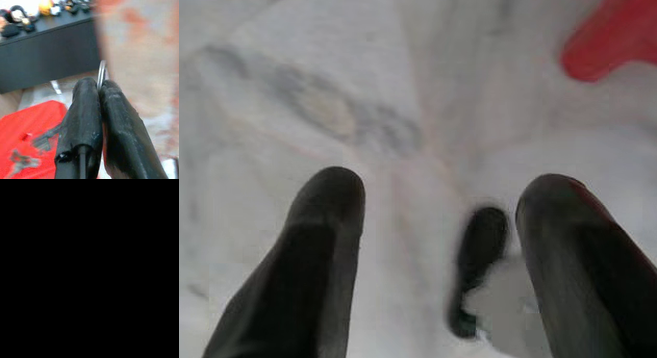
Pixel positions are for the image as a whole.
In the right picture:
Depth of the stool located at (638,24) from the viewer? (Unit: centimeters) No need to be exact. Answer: Estimated at 47 cm.
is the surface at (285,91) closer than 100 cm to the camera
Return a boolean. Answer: True
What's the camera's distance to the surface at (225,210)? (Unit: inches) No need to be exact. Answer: Close to 26 in.
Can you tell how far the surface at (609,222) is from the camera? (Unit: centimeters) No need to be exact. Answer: Estimated at 8 cm.
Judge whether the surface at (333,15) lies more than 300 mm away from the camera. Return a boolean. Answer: True
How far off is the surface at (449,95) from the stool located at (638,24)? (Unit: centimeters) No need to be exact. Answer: Looks like 27 cm.
